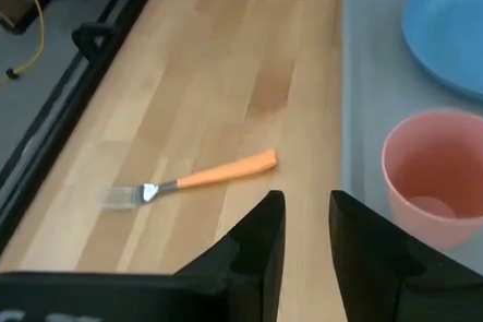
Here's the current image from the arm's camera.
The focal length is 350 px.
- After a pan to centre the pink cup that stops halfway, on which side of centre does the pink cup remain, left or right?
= right
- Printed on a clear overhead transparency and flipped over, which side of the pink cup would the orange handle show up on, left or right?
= right
